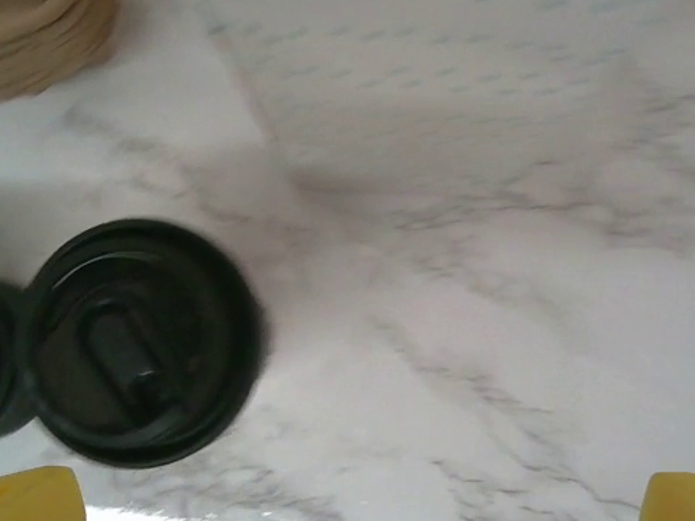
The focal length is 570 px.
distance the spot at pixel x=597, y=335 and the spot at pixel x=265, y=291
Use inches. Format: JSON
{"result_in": 7.1}
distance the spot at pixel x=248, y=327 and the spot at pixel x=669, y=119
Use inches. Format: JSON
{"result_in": 10.3}
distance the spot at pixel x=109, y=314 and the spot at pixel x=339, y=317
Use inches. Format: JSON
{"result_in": 5.6}
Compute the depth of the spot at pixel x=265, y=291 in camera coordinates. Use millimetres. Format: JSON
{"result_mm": 313}
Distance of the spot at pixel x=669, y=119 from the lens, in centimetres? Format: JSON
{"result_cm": 31.3}
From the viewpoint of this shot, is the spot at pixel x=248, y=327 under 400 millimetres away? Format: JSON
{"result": true}
